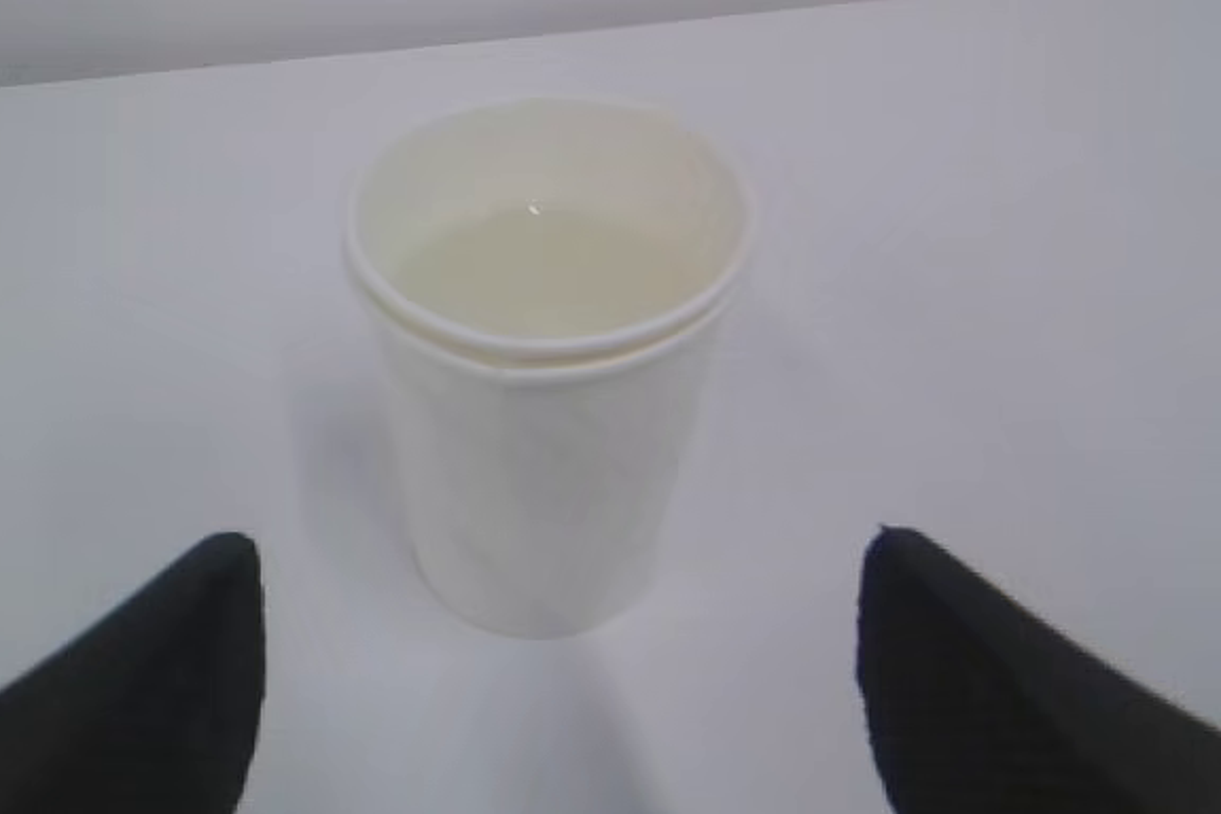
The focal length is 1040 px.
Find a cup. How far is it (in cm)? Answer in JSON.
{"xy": [539, 437], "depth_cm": 15.4}
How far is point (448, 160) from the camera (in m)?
0.185
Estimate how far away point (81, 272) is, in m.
0.289
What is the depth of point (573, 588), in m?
0.190
